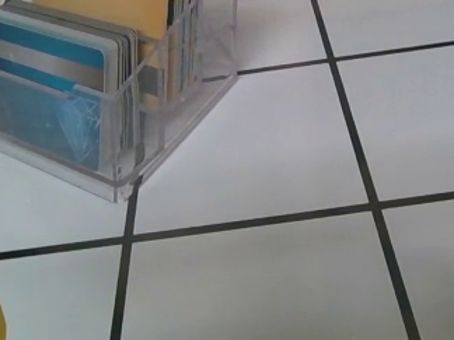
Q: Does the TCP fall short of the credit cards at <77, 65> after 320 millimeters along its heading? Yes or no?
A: no
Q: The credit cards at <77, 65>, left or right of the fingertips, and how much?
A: 8.0 centimeters to the left
